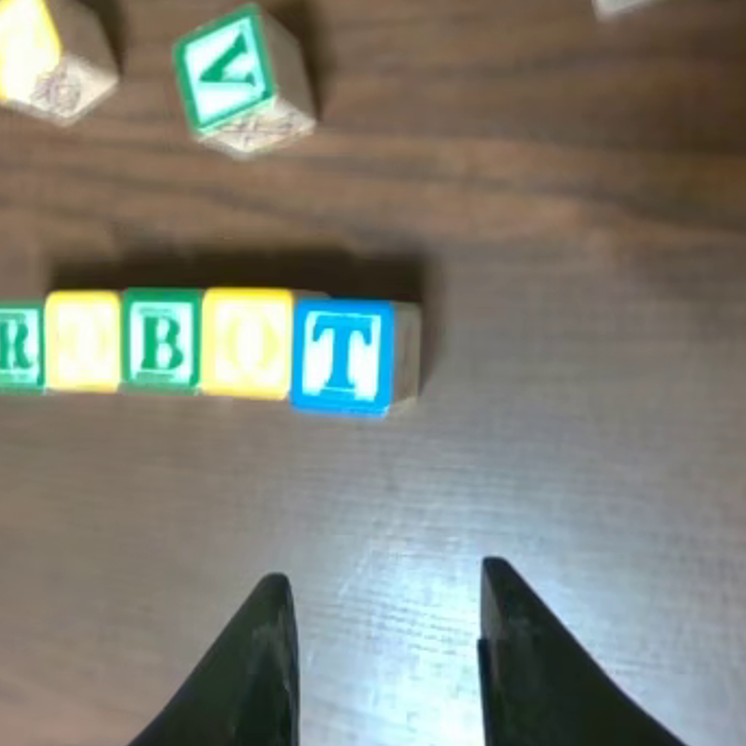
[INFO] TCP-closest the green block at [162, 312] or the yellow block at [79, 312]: the green block
